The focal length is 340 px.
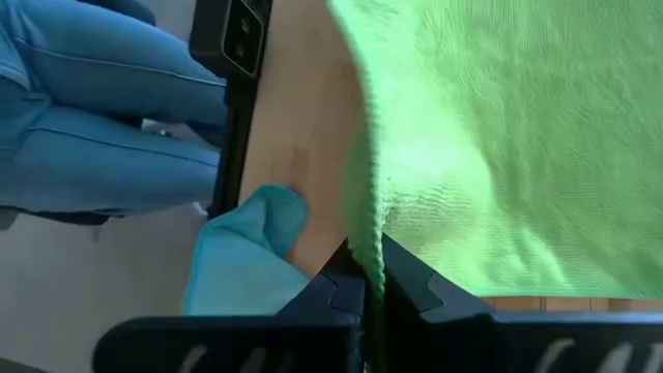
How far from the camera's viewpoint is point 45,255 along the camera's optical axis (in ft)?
3.728

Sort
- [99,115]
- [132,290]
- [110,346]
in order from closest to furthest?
[110,346] < [99,115] < [132,290]

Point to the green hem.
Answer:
(365, 224)

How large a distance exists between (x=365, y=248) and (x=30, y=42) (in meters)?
0.474

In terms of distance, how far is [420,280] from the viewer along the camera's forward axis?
2.79 inches

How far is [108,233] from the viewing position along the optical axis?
108.8 cm

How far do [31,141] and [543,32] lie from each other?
0.505 meters

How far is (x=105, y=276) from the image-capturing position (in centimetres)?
108.9

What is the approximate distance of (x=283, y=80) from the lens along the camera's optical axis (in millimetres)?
248

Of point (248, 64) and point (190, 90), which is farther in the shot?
point (190, 90)

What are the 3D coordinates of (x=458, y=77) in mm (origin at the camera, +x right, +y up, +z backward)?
(79, 70, -213)

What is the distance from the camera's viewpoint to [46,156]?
1.257 ft

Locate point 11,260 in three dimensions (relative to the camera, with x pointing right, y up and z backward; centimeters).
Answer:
(-112.8, -25.5, -116.1)

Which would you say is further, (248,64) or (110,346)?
(248,64)

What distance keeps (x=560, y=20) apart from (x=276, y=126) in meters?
0.201

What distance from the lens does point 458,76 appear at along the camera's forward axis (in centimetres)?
21.3

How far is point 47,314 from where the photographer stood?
113.2 centimetres

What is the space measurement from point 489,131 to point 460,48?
0.185 ft
